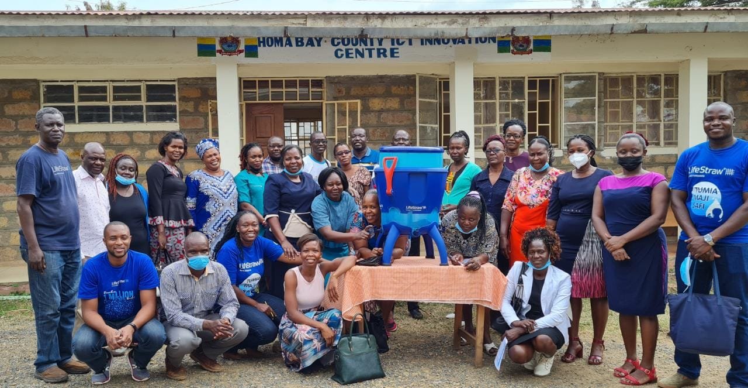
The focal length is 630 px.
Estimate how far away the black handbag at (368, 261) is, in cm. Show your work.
Opposite edges: (356, 262), (381, 261)
Physical size: about 18.4 cm
Apparent size = sqrt((381 - 356)^2 + (262 - 261)^2) = 25 px
Distance = focal length * physical size / apparent size = 630 * 18.4 / 25 = 463.7 cm
